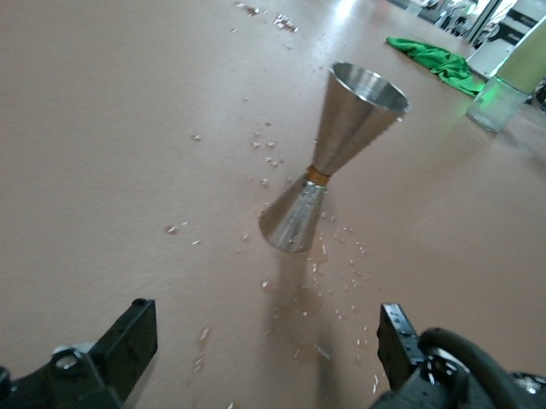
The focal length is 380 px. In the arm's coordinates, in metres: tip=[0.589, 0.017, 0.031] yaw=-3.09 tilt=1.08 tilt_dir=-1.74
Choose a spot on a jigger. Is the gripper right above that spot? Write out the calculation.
Jigger: at (364, 104)
Spot straight below the gripper: (244, 361)
Error right in the image ~ 0.018 m
Error up in the image ~ 0.073 m
Image right, in the arm's axes = (cos(yaw), sin(yaw)) = (cos(-3.09), sin(-3.09)) = (-0.999, -0.052)
Image up, in the arm's axes = (-sin(yaw), cos(yaw)) = (0.052, -0.999)
Move = error right * image right + error up * image up = 0.018 * (-0.999, -0.052) + 0.073 * (0.052, -0.999) = (-0.014, -0.074) m
New position = tip + move = (0.589, 0.017) + (-0.014, -0.074) = (0.575, -0.057) m
Length of the move = sqrt((-0.014)**2 + (-0.074)**2) = 0.075 m
Lined up (within 0.02 m)? 0.075 >= 0.02, so no
